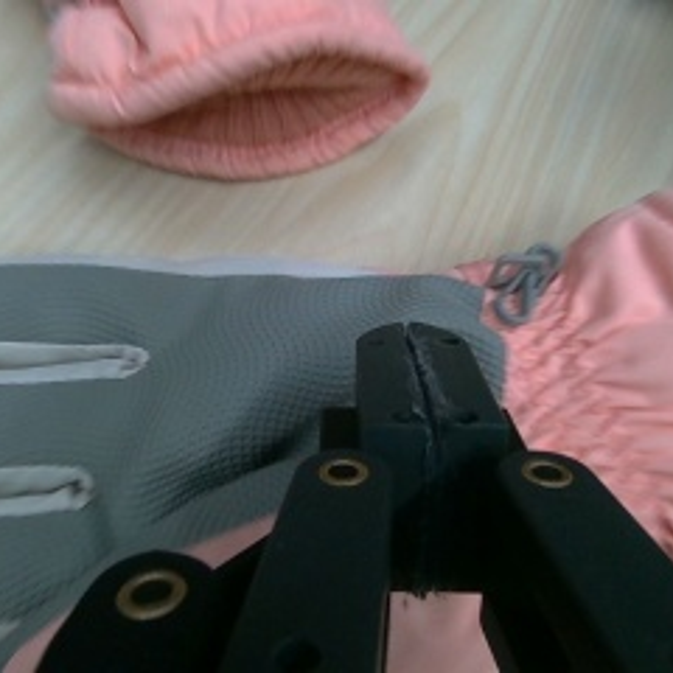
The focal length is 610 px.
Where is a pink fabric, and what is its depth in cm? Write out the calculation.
Pixel: (250, 110)
Edge pixels: (51, 89), (422, 89)
Span in the image = 422 - 51 = 371 px
Real span ~ 10.0 cm
Depth = focal length * real span / span in the image = 610 * 10.0 / 371 = 16.4 cm
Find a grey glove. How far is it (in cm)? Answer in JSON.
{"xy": [88, 455], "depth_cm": 12.5}
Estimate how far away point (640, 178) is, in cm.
20.3
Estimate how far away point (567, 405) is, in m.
0.150
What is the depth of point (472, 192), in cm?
19.1
